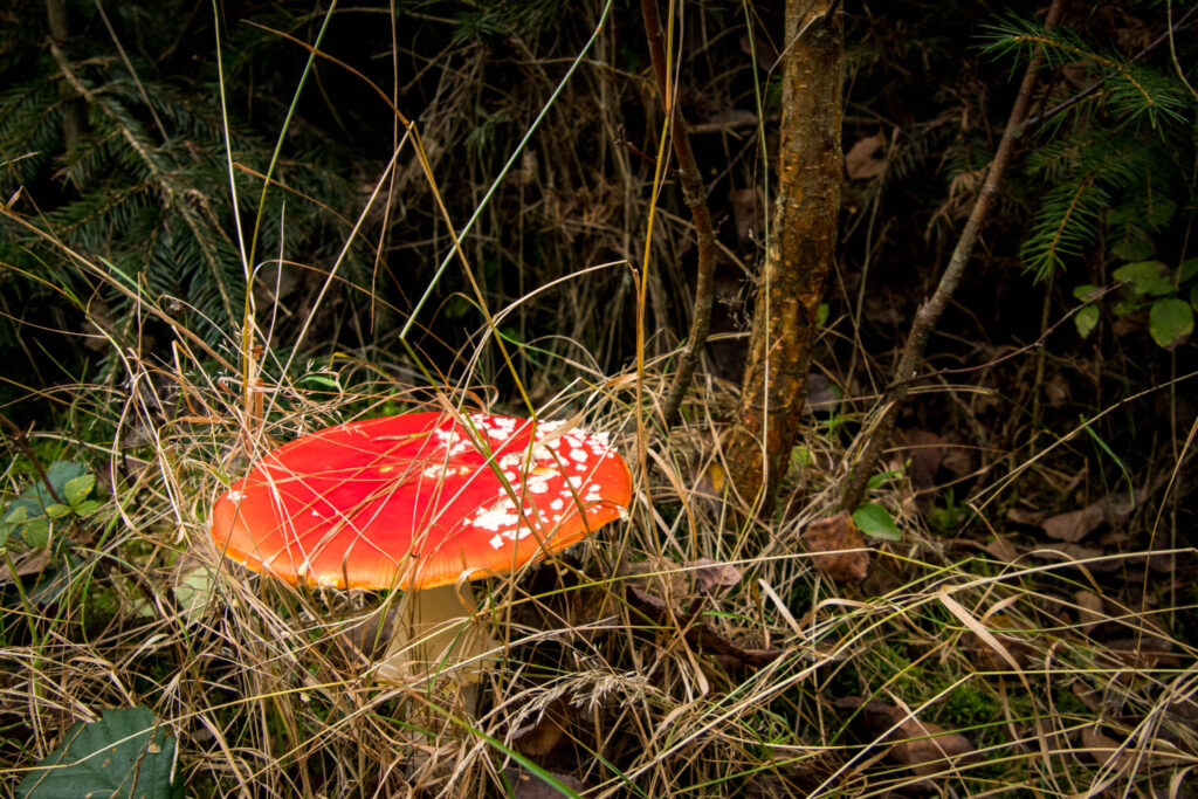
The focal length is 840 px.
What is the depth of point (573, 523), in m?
0.275
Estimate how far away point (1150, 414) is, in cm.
41.4
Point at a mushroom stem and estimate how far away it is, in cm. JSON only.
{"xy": [439, 641], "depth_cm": 32.6}
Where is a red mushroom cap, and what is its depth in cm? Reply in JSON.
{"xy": [420, 498], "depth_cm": 29.0}
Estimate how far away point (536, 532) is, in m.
0.264
